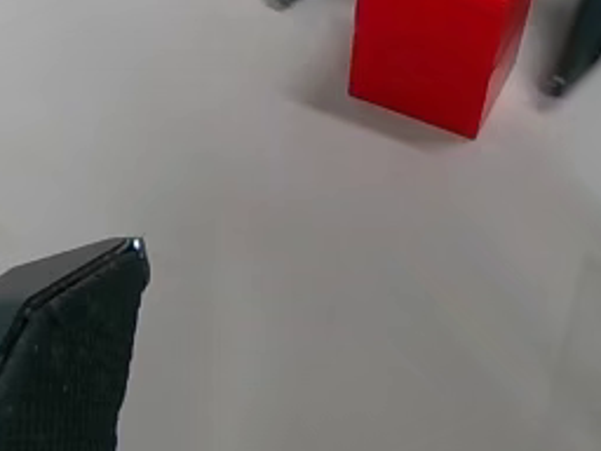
> What's the depth of pixel 419,379 in this frame?
(A) 3.4 cm
(B) 16.3 cm
(C) 7.5 cm
(B) 16.3 cm
> Any idea how far pixel 355,398 is from pixel 419,379? [cm]
1.2 cm.
> Which is the closer of the two, pixel 336,81 or pixel 52,259?
(A) pixel 52,259
(B) pixel 336,81
(A) pixel 52,259
> Let me check the distance from pixel 336,81 to pixel 292,386.
(A) 8.2 cm
(B) 5.2 cm
(C) 12.9 cm
(A) 8.2 cm
> For my depth test, please say which of pixel 327,99 and pixel 386,377 is the farther object.
(A) pixel 327,99
(B) pixel 386,377
(A) pixel 327,99
> Pixel 52,259 to pixel 386,377, how far?
(A) 8.2 cm
(B) 4.6 cm
(A) 8.2 cm
> In this picture, how far from the camera is pixel 292,386?
(A) 10.1 cm
(B) 6.3 cm
(C) 16.1 cm
(C) 16.1 cm
